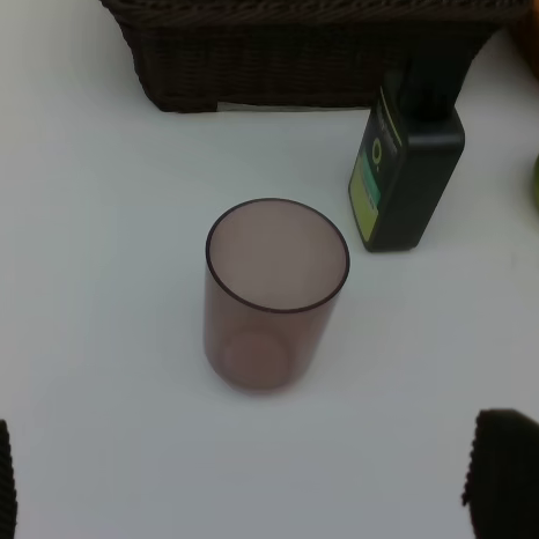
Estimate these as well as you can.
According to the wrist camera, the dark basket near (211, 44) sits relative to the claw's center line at 0.024 m up.
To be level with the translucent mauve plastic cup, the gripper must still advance 0.253 m.
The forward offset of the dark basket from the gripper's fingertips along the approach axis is 0.409 m.
